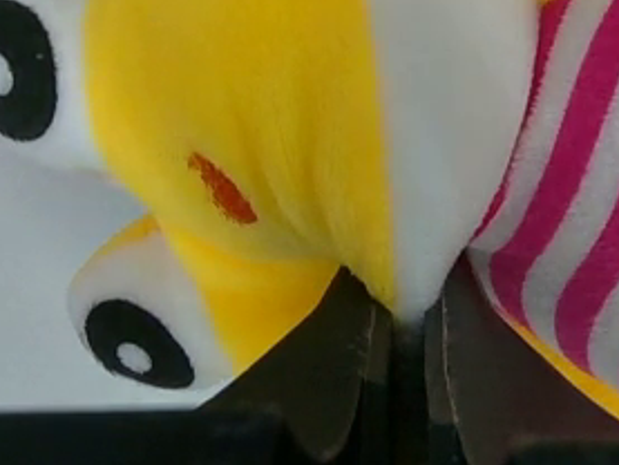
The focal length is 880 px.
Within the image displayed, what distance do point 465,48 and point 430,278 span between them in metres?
0.031

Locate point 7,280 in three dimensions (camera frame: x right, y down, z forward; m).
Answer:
(-0.133, 0.020, 0.407)

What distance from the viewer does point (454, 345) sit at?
0.315 feet

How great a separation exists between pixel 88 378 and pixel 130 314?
0.851 feet

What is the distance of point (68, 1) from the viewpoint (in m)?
0.141

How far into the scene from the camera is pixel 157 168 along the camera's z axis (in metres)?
0.140

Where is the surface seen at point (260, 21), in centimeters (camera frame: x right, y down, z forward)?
(-0.6, -2.7, 11.3)

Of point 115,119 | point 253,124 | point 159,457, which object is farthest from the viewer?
point 115,119

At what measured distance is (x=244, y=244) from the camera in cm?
14.0

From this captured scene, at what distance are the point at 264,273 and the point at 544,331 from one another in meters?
0.046

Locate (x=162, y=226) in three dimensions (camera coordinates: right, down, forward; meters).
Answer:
(-0.025, -0.001, 0.154)

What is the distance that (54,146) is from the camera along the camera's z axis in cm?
15.4

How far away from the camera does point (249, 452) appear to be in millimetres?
37

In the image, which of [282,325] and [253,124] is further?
[282,325]

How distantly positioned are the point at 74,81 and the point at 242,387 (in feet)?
0.249

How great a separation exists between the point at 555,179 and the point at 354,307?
37mm

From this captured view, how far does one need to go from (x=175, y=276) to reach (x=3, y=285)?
276 millimetres

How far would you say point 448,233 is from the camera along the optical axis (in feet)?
0.375

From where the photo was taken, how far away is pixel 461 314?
0.347 feet

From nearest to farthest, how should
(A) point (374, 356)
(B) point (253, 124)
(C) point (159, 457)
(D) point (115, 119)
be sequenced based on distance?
1. (C) point (159, 457)
2. (A) point (374, 356)
3. (B) point (253, 124)
4. (D) point (115, 119)

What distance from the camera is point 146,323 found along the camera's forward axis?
0.534ft

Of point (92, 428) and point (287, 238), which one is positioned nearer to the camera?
point (92, 428)

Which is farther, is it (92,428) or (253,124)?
(253,124)
